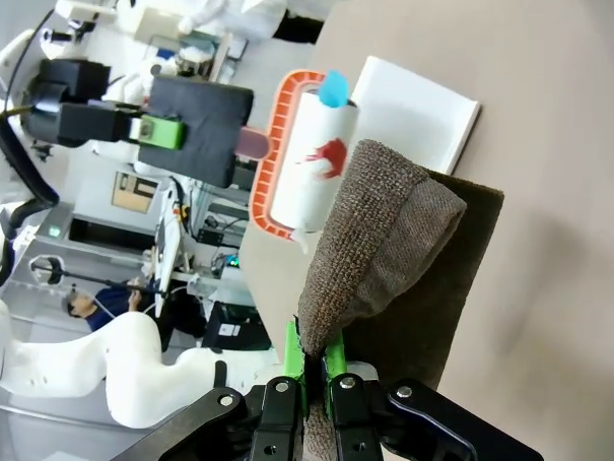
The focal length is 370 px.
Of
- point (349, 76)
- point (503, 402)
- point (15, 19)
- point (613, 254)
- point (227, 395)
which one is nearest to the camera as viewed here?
point (227, 395)

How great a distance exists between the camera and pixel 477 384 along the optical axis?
0.261m

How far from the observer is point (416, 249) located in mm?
122

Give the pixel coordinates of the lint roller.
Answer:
(302, 165)

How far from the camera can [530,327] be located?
0.234 metres

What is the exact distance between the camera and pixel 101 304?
7.648ft

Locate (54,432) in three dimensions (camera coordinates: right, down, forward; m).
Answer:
(-2.490, 1.996, 2.670)

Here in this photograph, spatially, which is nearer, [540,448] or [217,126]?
[540,448]

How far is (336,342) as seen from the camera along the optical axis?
12.3 cm

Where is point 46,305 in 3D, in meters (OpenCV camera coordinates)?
(-2.974, 0.852, 3.455)

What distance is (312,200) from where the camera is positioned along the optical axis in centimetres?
28.7

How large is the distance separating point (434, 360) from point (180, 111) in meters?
0.263

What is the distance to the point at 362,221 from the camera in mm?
119

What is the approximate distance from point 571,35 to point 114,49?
5.367 m

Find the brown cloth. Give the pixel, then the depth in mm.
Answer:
(382,256), 121 mm

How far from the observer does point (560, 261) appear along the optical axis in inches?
8.80

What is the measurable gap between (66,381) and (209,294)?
1770 mm

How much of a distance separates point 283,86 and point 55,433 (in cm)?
403.2
